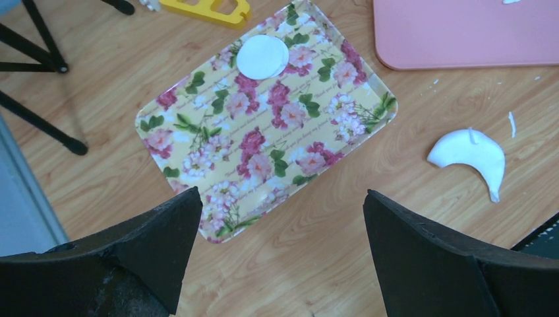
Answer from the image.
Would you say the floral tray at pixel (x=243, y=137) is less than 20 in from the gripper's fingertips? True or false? True
